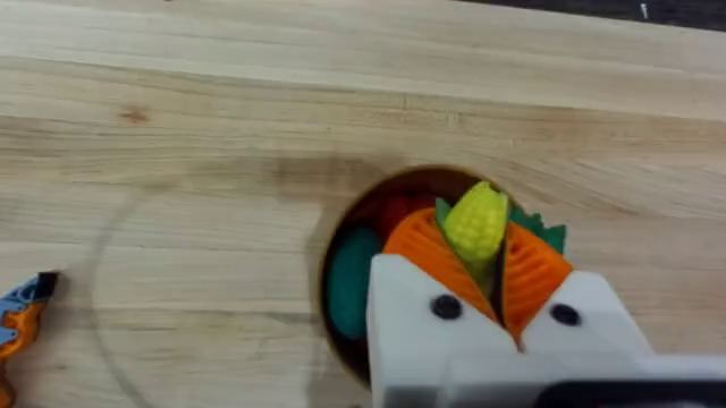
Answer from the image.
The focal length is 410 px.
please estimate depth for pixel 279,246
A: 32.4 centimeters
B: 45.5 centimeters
A
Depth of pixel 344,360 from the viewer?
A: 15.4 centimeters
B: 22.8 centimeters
B
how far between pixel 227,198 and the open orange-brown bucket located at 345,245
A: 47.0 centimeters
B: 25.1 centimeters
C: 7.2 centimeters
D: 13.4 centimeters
D
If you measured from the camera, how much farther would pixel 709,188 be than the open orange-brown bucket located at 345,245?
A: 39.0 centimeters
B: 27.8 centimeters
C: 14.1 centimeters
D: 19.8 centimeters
C
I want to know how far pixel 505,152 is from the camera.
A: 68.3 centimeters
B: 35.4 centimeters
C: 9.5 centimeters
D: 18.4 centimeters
B
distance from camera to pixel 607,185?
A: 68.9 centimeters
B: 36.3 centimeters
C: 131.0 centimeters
B
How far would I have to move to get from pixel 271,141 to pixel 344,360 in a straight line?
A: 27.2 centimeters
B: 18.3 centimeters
B
